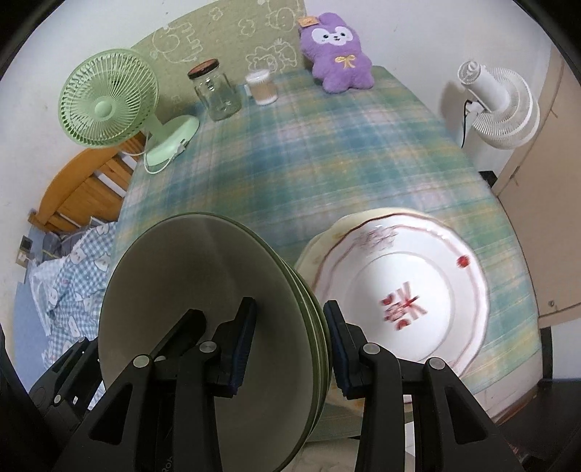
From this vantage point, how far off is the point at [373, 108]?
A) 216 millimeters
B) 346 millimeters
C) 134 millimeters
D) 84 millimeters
B) 346 millimeters
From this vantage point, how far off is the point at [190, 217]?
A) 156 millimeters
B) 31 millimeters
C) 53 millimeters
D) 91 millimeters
D) 91 millimeters
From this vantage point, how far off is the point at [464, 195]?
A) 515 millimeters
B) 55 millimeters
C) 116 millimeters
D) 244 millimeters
D) 244 millimeters
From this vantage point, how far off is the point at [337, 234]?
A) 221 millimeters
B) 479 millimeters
A) 221 millimeters
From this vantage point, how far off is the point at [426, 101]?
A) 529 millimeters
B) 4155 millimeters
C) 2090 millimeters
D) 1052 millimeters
A) 529 millimeters
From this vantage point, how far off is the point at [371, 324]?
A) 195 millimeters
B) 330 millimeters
A) 195 millimeters
